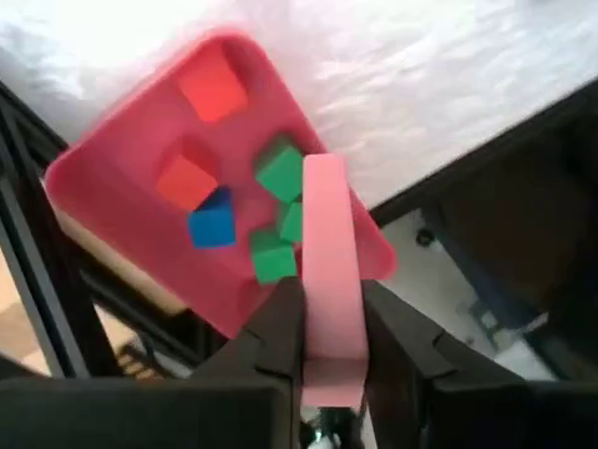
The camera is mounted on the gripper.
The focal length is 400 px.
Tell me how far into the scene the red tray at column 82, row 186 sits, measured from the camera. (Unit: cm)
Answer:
23.4
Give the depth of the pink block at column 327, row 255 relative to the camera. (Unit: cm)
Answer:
10.4
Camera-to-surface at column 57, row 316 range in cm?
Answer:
17.6
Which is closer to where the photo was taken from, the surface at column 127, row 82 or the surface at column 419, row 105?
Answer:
surface at column 127, row 82
